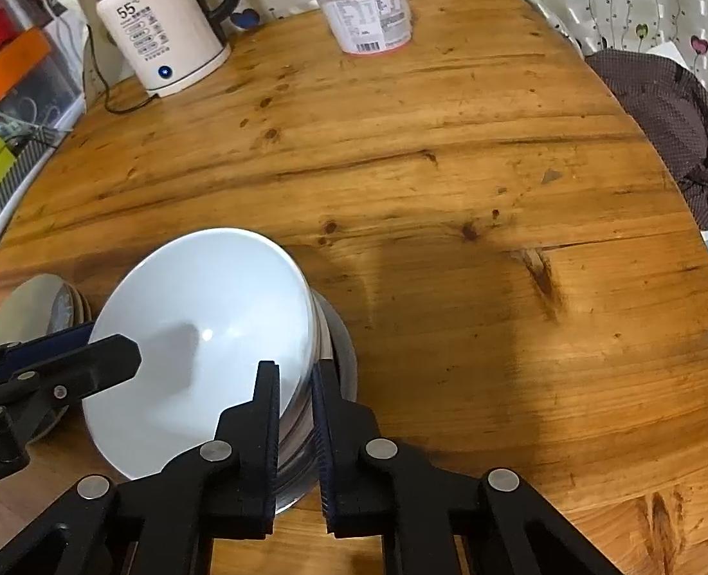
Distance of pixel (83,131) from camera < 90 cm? yes
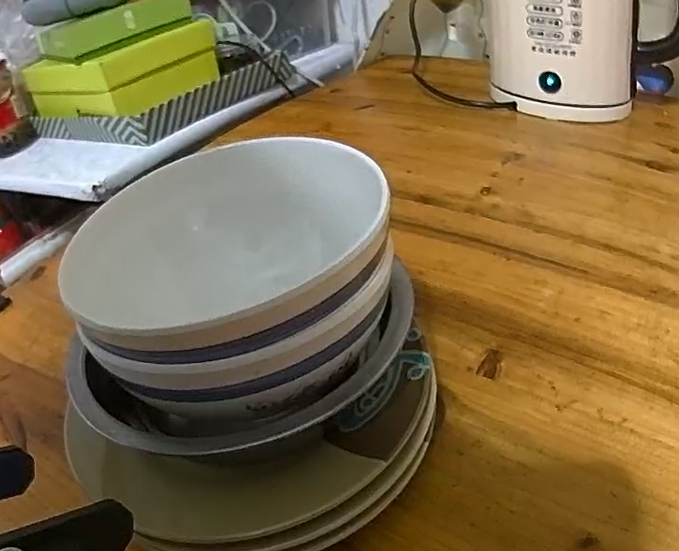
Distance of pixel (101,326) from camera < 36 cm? yes
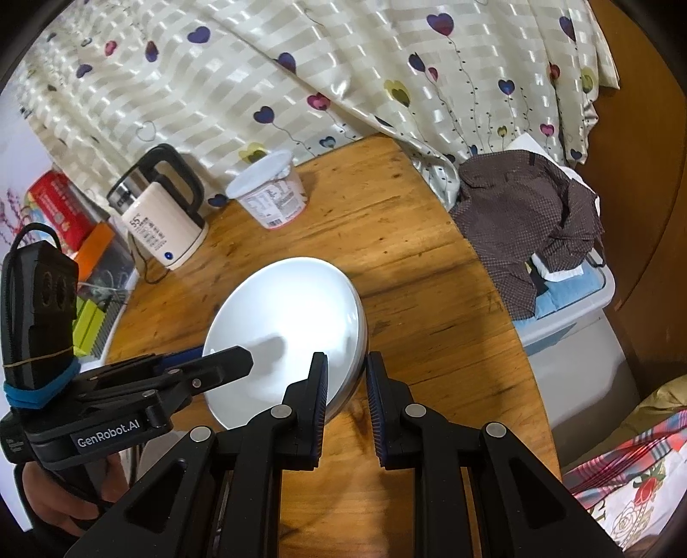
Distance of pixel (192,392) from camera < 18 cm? yes
